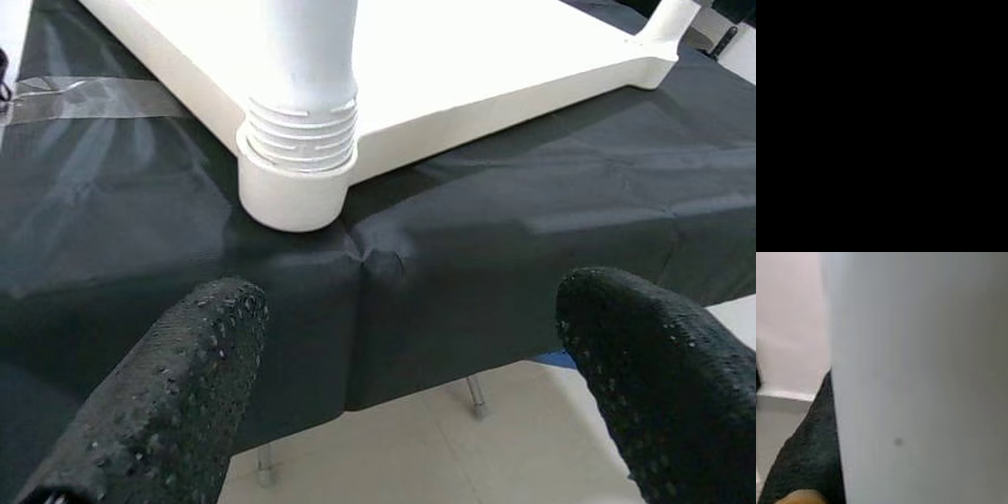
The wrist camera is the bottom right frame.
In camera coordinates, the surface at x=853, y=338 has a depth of 0.064 meters.
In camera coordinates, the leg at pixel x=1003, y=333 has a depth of 0.051 meters.
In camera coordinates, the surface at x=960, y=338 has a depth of 0.054 meters.
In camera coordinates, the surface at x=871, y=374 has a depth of 0.064 meters.
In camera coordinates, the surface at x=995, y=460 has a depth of 0.060 meters.
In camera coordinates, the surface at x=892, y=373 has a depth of 0.061 meters.
